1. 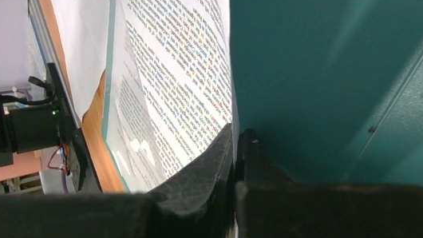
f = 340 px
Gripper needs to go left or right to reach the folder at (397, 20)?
Right.
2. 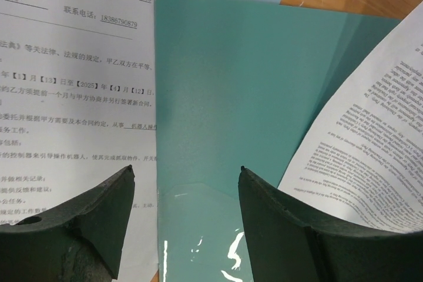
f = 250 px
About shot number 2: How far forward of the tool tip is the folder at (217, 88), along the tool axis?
8 cm.
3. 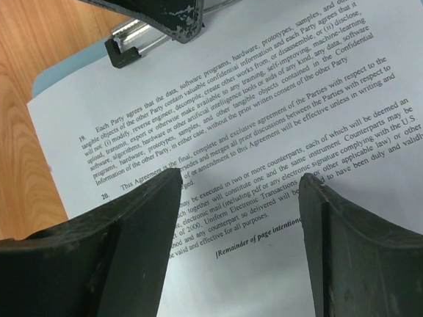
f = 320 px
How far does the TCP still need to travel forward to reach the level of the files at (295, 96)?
3 cm.
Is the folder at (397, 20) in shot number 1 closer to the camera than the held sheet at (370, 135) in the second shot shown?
Yes.
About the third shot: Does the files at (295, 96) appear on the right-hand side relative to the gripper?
Yes.
